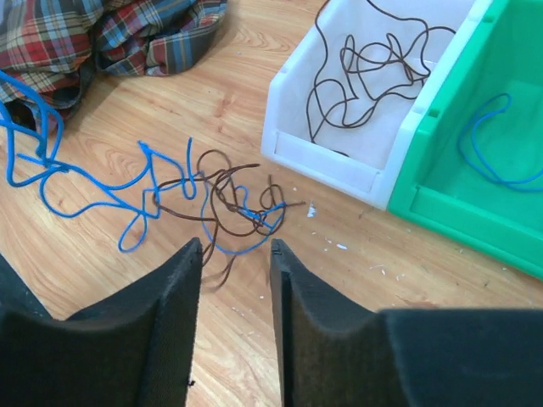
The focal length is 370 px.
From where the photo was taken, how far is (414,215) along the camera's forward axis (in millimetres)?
267

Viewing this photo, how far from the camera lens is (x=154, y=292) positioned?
8.8 centimetres

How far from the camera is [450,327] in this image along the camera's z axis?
1.35 inches

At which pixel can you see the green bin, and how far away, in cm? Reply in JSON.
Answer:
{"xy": [489, 222], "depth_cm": 24.4}

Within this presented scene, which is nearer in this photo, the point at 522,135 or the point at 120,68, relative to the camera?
the point at 522,135

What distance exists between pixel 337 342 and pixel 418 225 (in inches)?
9.72

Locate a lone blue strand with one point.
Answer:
(472, 144)

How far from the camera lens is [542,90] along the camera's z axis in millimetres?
316

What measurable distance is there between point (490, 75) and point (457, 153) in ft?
0.25

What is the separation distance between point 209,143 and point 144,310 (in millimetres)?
331

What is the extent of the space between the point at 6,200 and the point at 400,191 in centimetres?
46.2

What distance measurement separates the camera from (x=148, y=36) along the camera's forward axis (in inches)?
17.67

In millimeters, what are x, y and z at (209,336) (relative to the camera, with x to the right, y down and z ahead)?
(-53, 111, 303)

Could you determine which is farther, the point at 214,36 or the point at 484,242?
the point at 214,36

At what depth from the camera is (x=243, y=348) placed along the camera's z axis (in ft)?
0.96

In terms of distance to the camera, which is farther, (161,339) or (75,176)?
(75,176)

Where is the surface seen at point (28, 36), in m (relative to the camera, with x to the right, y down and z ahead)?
(-0.272, -0.187, 0.389)

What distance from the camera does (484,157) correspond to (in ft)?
1.00

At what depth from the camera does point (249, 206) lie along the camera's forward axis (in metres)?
0.35
